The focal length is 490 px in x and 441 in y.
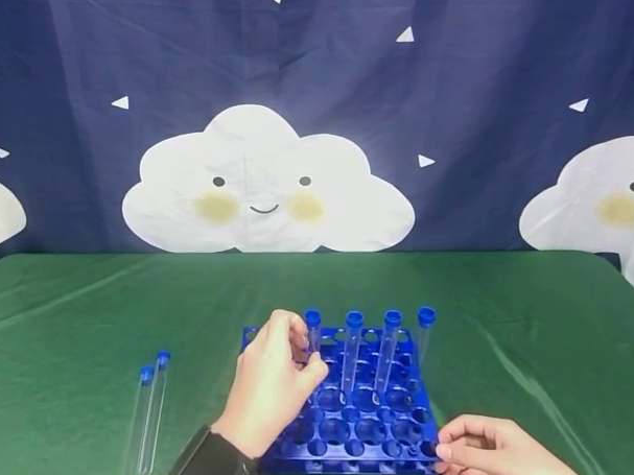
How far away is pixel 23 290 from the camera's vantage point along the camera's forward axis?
0.726 meters

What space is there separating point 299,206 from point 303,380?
362mm

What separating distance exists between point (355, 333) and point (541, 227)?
0.473m

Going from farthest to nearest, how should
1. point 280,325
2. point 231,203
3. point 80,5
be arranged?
point 231,203 → point 80,5 → point 280,325

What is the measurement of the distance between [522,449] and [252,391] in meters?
0.254

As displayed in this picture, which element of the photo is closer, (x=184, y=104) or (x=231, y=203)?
(x=184, y=104)

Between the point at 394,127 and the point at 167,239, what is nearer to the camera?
the point at 394,127

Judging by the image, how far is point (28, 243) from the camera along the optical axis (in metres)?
0.784

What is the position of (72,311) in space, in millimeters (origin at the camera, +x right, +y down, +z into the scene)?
(-352, 118, 697)

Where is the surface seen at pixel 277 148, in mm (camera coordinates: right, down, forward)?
(-58, -145, 703)

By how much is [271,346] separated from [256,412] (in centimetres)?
6.0

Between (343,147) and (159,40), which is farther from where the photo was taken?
(343,147)

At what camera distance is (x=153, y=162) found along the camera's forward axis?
0.710 metres

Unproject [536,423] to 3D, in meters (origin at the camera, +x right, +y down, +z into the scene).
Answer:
(0.239, 0.223, 0.584)

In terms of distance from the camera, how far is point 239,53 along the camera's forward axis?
606 mm

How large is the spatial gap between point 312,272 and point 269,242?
0.090 meters

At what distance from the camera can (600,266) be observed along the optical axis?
0.802m

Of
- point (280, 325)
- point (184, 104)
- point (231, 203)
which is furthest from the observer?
point (231, 203)

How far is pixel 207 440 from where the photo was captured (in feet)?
1.393

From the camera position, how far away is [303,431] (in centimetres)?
54.6

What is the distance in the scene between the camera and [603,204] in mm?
789

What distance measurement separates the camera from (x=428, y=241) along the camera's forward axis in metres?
0.823

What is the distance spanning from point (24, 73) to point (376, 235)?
0.576 m
